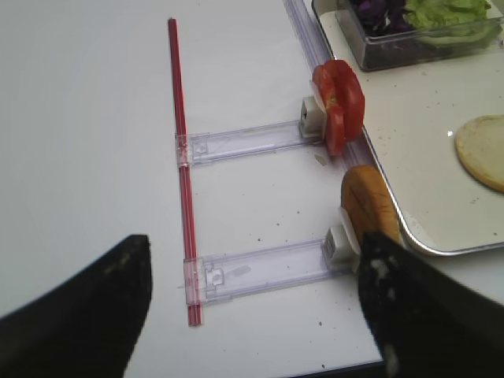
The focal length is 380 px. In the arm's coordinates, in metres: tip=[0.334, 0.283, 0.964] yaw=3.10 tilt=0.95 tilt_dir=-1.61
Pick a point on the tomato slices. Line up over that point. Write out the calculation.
Tomato slices: at (339, 114)
Spot straight below the gripper: (257, 356)
Error right in the image ≈ 0.078 m
Error up in the image ≈ 0.188 m
Image right, in the arm's axes = (cos(yaw), sin(yaw)) = (cos(3.10), sin(3.10)) = (-0.999, 0.042)
Image up, in the arm's axes = (-sin(yaw), cos(yaw)) = (-0.042, -0.999)
Move = error right * image right + error up * image up = 0.078 * (-0.999, 0.042) + 0.188 * (-0.042, -0.999) = (-0.086, -0.185) m
Target = tip + move = (0.334, 0.283) + (-0.086, -0.185) = (0.248, 0.098) m
Distance to move = sqrt((-0.086)^2 + (-0.185)^2) = 0.204 m
Lined up already (within 0.02 m)? 0.204 >= 0.02, so no
